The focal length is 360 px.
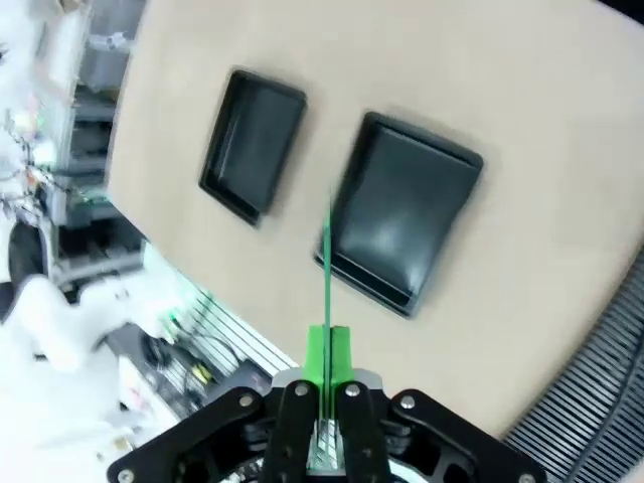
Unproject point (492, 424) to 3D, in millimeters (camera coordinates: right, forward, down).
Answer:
(209, 371, 212)

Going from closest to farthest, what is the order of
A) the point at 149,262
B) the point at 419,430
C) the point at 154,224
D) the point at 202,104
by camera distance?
the point at 419,430, the point at 202,104, the point at 154,224, the point at 149,262

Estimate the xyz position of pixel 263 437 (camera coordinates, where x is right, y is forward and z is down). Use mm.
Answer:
(-18, 99, 56)

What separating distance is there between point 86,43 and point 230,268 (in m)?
1.47

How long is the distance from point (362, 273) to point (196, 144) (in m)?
0.35

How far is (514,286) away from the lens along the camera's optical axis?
1.117ft

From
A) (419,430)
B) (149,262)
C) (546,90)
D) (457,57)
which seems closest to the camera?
(419,430)

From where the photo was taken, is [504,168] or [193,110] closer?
[504,168]

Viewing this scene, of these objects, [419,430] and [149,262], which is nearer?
[419,430]

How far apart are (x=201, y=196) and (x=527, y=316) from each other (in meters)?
0.51

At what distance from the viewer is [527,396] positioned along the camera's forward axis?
34.4 centimetres

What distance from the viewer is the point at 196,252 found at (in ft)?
1.99

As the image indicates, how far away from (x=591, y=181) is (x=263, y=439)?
1.179 ft

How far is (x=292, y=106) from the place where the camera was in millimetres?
449

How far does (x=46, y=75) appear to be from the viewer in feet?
4.44

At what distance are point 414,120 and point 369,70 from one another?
0.271 ft

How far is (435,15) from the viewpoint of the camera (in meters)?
0.33

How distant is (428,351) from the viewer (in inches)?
16.02

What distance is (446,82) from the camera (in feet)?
1.12

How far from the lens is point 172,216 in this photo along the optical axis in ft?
2.06

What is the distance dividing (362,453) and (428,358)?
0.36 metres

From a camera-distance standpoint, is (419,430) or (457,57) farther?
(457,57)

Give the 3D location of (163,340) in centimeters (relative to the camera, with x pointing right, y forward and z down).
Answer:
(-44.8, 93.2, 25.3)
